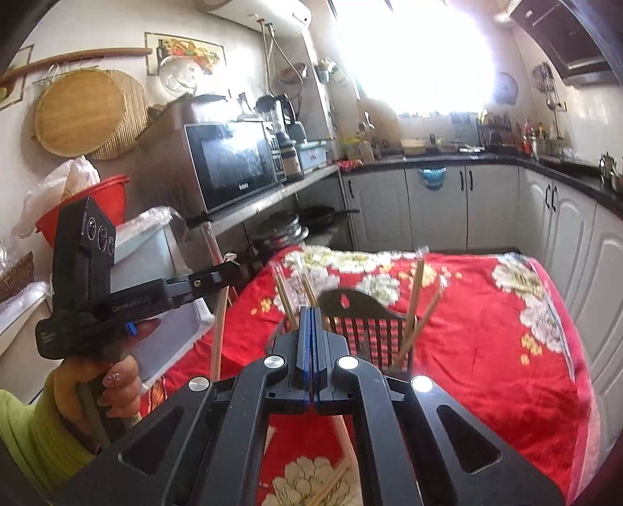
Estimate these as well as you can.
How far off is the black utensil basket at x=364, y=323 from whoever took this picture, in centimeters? I'd say 29.5 centimeters.
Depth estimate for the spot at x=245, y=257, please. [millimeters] Depth: 1045 millimeters.
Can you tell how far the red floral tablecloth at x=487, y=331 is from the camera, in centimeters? Close to 31.5 centimeters.
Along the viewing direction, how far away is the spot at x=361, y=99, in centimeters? I'd say 171.7 centimeters.
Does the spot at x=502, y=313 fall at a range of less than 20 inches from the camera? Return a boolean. true
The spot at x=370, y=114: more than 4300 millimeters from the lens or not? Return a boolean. false
